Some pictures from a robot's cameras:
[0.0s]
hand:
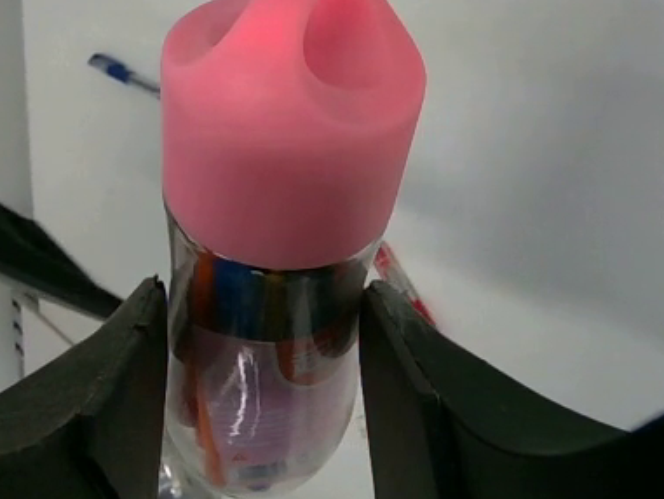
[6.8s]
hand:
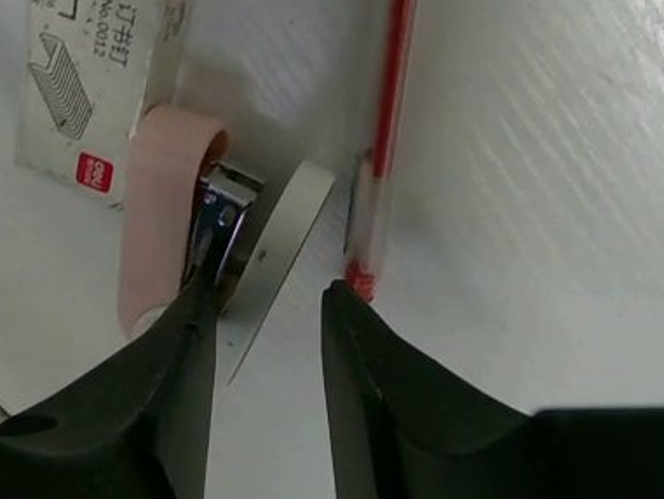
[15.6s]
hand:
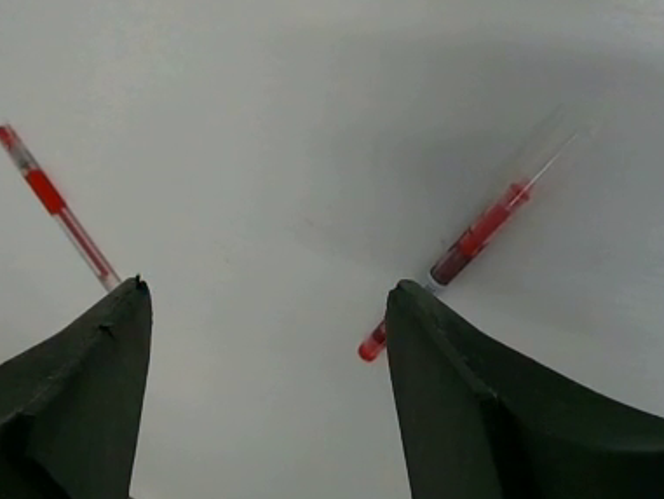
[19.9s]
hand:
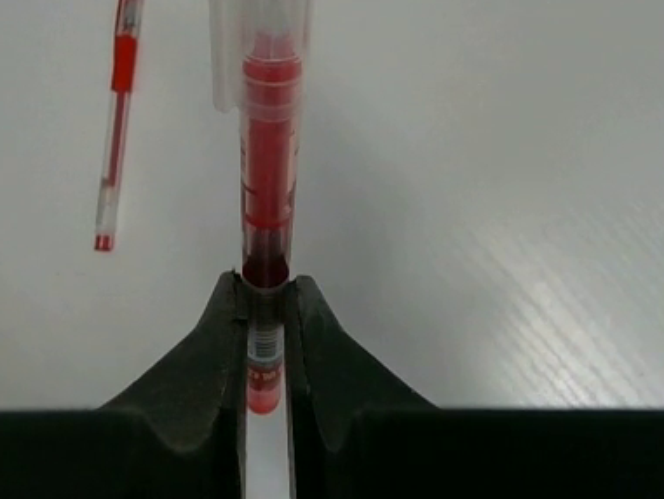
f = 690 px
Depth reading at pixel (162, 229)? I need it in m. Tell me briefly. From the lens, pixel (162, 229) is about 0.340 m away.
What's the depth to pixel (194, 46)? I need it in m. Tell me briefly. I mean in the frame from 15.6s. Pixel (194, 46) is at a depth of 0.317 m.
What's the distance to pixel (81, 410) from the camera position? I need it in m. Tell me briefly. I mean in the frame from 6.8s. Measured from the camera, pixel (81, 410) is 0.078 m away.
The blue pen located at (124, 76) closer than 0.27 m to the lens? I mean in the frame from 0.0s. No
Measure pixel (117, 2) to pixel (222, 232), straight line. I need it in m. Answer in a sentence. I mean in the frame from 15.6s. The segment joining pixel (117, 2) and pixel (222, 232) has a length of 0.128 m.
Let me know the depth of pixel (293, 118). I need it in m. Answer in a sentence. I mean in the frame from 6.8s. Judging by eye, pixel (293, 118) is 0.149 m from the camera.
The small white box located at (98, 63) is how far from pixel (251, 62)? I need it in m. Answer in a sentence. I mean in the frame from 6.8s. In the real scene, pixel (251, 62) and the small white box located at (98, 63) are separated by 0.032 m, point to point.
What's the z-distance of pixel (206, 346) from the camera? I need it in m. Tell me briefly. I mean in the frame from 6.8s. Measured from the camera, pixel (206, 346) is 0.121 m away.
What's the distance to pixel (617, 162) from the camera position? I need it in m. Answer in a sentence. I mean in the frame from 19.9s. From where the picture was taken, pixel (617, 162) is about 0.301 m away.
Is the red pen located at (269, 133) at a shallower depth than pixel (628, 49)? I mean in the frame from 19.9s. Yes
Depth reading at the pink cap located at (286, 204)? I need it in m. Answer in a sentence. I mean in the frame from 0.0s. The range from the camera to the pink cap located at (286, 204) is 0.103 m.
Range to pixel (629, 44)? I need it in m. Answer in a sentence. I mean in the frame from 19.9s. Relative to the camera, pixel (629, 44) sits at a depth of 0.304 m.
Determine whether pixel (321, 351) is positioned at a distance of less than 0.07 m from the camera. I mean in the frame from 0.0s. No
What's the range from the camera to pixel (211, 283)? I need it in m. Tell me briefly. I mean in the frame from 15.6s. From the lens, pixel (211, 283) is about 0.362 m away.
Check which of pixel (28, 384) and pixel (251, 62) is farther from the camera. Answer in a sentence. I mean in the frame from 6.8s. Looking at pixel (28, 384) and pixel (251, 62), the one further back is pixel (28, 384).
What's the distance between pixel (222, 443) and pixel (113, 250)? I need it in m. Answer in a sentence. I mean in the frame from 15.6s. The real-world distance between pixel (222, 443) and pixel (113, 250) is approximately 0.128 m.
